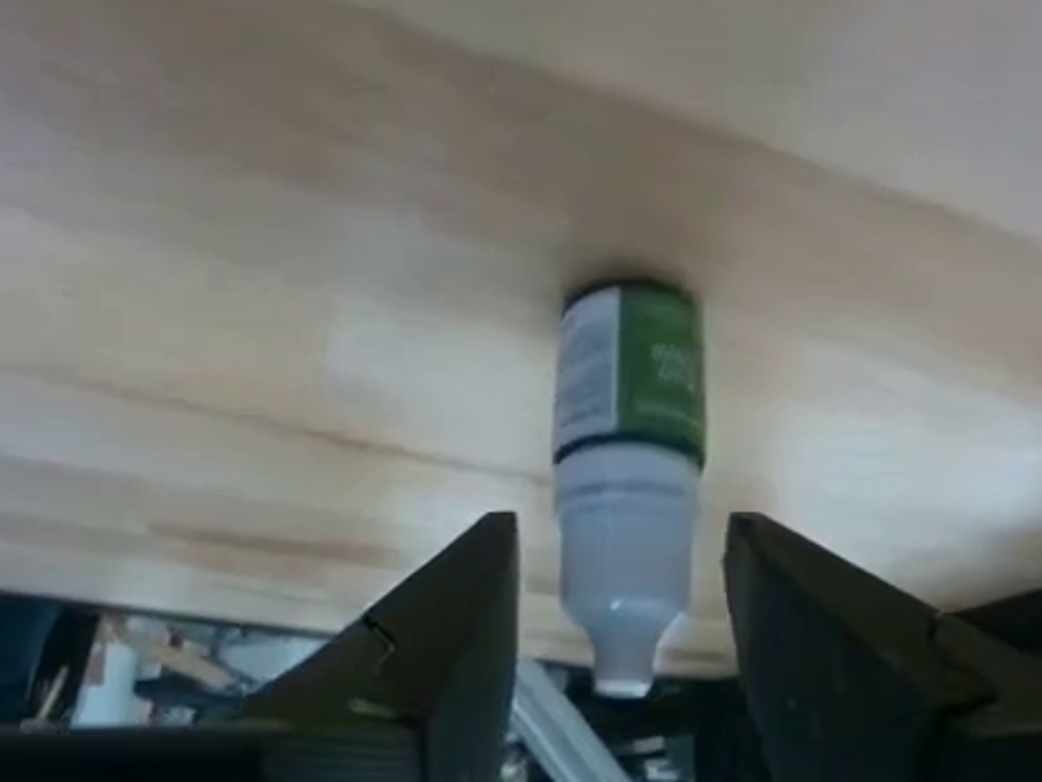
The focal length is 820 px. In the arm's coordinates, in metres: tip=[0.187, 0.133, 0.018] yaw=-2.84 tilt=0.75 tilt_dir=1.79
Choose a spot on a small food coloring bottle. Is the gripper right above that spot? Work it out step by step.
Small food coloring bottle: pixel (626, 399)
Spot straight below the gripper: (646, 365)
Offset right in the picture: about -0.004 m
Offset up in the picture: about 0.022 m (measured in the arm's xy plane; from this camera angle, the point appears below the landing spot)
Picture right, in the arm's axes = (cos(yaw), sin(yaw)) = (cos(-2.84), sin(-2.84)) = (-0.955, -0.297)
Picture up, in the arm's axes = (-sin(yaw), cos(yaw)) = (0.297, -0.955)
Move = offset right * picture right + offset up * picture up = -0.004 * (-0.955, -0.297) + 0.022 * (0.297, -0.955) = (0.010, -0.020) m
Goal = tip + move = (0.187, 0.133) + (0.010, -0.020) = (0.197, 0.113) m
Length of the move = sqrt(0.010^2 + (-0.020)^2) = 0.022 m
Lined up (within 0.02 m)? 0.022 >= 0.02, so no
